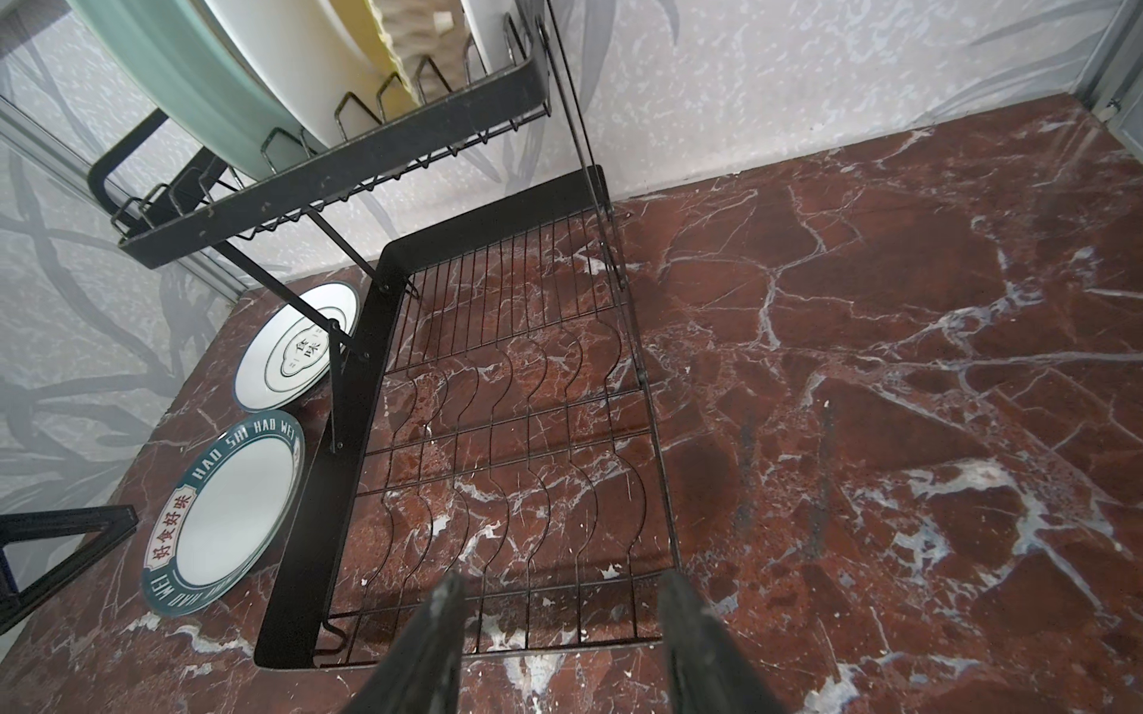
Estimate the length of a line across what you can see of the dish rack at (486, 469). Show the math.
Physical size ≈ 31.6 cm
Edge pixels: (341, 144), (500, 656)
Size in pixels = √((500 − 341)² + (656 − 144)²) = 536 px
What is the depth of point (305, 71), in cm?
18.8
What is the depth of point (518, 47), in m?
0.18
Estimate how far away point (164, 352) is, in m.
0.68
